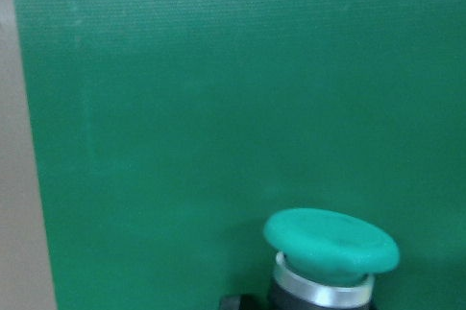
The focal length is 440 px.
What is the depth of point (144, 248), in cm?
14.9
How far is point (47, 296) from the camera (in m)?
0.23
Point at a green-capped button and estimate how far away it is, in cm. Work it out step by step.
Location: (331, 249)
Opposite edges: (265, 235), (397, 261)
Size in pixels = √((397 - 265)² + (261 - 235)²) = 135 px
Real size ≈ 4.2 cm
Depth = focal length × real size / size in pixels = 440 × 4.2 / 135 = 13.7 cm
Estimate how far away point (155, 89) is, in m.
0.14
